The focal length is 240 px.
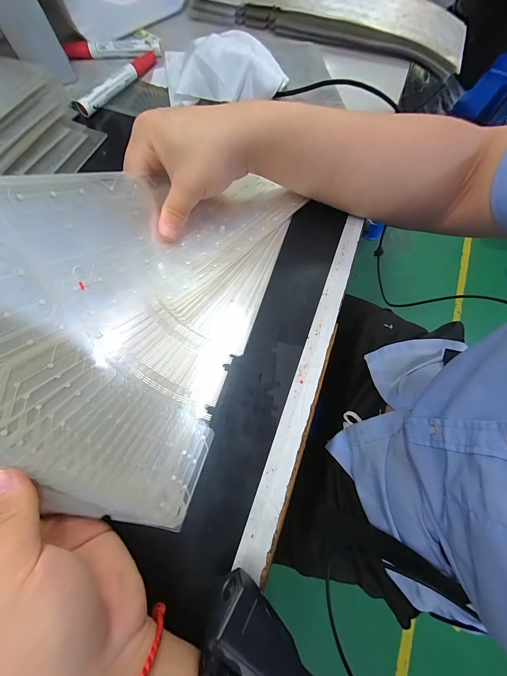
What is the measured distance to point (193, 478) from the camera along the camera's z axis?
0.19 m

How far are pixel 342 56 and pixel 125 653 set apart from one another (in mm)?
667

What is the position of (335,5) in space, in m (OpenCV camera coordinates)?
(0.124, -0.501, 0.367)

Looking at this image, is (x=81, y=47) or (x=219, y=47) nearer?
(x=219, y=47)

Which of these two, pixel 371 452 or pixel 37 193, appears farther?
pixel 371 452

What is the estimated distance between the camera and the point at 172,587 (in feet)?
0.54

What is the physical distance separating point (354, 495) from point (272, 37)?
0.70 meters

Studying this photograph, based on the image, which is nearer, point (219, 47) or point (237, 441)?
point (237, 441)

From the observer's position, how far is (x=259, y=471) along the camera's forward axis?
0.19 m

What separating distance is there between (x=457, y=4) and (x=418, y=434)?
52.10 inches

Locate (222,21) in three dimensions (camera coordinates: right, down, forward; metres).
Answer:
(-0.049, -0.507, 0.390)

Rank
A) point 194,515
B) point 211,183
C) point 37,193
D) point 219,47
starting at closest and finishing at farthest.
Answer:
point 37,193, point 194,515, point 211,183, point 219,47

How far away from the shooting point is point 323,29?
0.37 meters

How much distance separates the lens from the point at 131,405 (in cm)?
18.5

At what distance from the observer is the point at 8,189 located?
0.14 meters

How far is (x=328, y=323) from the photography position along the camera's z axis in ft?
0.76

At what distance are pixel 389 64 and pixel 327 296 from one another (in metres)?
0.42

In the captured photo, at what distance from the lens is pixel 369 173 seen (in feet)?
0.74

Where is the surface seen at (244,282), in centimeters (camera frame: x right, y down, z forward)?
(-0.9, -5.5, 24.0)

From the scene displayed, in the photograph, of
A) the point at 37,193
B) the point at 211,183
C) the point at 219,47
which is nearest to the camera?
the point at 37,193

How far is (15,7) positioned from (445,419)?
640 mm

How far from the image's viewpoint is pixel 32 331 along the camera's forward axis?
5.92 inches

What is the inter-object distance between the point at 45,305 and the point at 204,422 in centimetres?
13.8
